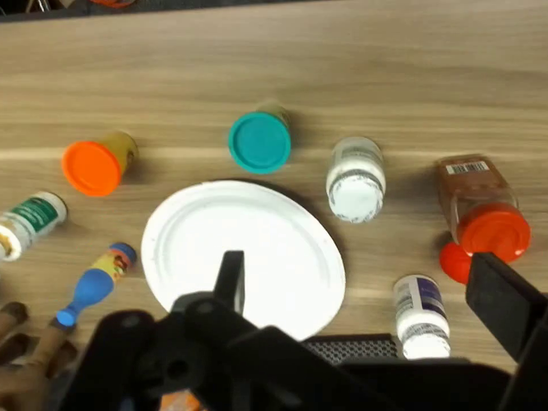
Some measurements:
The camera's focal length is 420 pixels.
Question: How much distance separates the camera from point (373, 280)?
Answer: 438 millimeters from the camera.

Question: How much distance separates the camera from point (357, 250)?
Answer: 424 millimeters from the camera.

Question: How much distance separates the camera from point (347, 57)?
Answer: 340 millimeters from the camera.

Question: How much distance separates the camera from point (331, 52)?
Answer: 341 millimeters from the camera.

Question: How much distance separates the camera from point (500, 63)?
Answer: 323 millimeters from the camera.

Question: How much distance separates the camera from point (310, 43)?
Answer: 341 millimeters from the camera.

